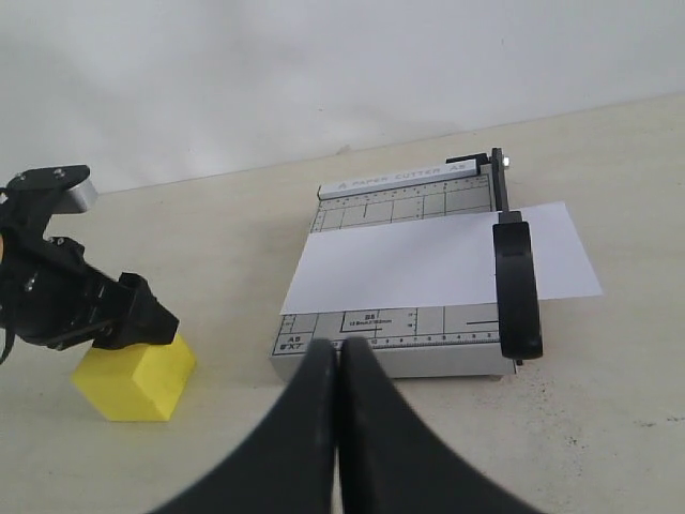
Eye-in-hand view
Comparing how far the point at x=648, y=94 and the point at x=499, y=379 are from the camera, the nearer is the point at x=499, y=379.
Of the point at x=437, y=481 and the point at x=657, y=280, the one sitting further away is the point at x=657, y=280.
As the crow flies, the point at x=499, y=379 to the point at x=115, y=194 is 68.6 cm.
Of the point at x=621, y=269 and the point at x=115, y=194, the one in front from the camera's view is the point at x=621, y=269.
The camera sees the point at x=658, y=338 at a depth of 35.7 cm.
